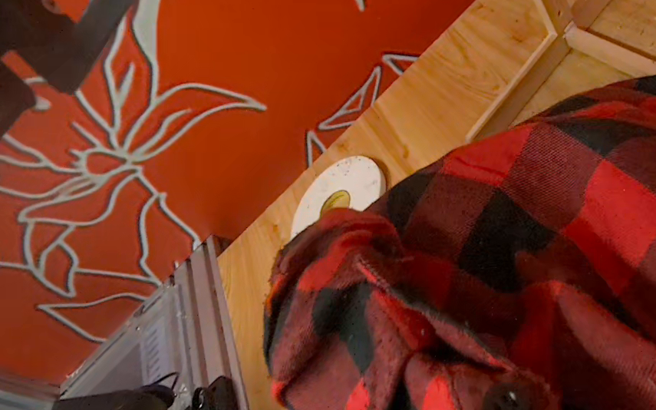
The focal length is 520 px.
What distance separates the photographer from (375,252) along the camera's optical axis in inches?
8.59

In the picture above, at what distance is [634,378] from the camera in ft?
0.431

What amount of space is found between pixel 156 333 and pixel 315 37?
15.29 inches

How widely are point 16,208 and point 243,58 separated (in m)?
0.284

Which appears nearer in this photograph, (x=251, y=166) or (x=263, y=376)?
(x=263, y=376)

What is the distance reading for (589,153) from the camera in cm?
20.9

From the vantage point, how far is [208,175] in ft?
2.263

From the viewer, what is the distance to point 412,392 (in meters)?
0.156

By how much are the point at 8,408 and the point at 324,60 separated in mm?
559

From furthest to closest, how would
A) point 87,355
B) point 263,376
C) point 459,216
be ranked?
1. point 87,355
2. point 263,376
3. point 459,216

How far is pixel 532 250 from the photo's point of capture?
211mm

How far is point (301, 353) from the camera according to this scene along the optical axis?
215mm

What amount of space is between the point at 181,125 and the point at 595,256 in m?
0.536

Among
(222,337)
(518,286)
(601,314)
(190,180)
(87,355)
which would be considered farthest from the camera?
(87,355)

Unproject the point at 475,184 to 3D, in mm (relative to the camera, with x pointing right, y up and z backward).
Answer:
(71, 9, -237)

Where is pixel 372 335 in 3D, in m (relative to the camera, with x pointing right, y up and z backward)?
(0.017, -0.043, -0.184)

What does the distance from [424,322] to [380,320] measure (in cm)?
1.8

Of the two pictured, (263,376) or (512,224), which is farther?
(263,376)

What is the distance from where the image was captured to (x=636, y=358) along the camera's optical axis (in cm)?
13.2

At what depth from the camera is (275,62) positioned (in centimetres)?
63.7

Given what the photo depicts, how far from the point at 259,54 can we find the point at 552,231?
47.8cm

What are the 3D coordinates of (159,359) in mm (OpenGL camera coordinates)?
(-185, -168, -662)
